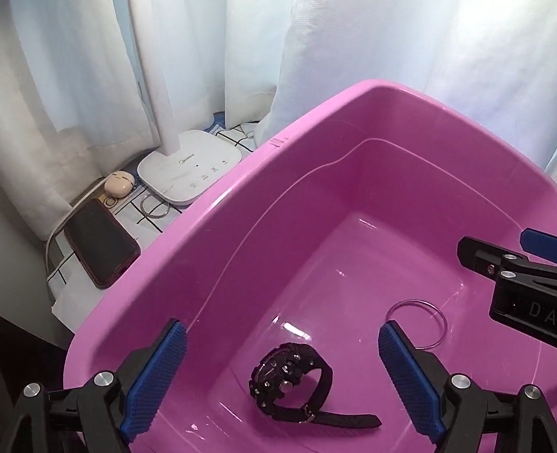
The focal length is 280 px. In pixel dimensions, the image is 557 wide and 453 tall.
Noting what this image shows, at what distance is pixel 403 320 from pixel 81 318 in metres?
0.40

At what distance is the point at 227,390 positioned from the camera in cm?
24.2

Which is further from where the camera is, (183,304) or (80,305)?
(80,305)

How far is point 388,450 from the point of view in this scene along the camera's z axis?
7.96 inches

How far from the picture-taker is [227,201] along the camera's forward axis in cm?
14.6

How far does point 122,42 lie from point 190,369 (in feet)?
1.22

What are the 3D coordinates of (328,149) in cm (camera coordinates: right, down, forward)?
(4.0, -6.4, 22.3)

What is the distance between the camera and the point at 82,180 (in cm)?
39.4

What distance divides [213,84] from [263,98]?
9.8cm

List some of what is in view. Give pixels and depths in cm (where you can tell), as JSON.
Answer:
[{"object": "black wristwatch", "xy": [299, 388]}, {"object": "small earbud case", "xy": [119, 182], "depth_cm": 38.6}, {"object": "dark phone", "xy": [103, 246], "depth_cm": 33.7}, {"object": "pink plastic tub", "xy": [210, 234], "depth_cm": 14.6}, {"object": "thin metal bangle", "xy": [439, 321]}]

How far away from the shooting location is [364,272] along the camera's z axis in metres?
0.32

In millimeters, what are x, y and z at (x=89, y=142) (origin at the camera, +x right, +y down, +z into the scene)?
(-303, -142, 363)

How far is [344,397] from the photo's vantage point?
0.24 meters

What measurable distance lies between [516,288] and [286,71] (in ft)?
0.87

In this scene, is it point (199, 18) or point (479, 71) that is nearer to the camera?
point (479, 71)

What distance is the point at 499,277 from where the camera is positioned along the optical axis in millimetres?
85

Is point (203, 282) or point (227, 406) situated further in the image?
point (227, 406)

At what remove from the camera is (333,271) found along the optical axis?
0.32 metres
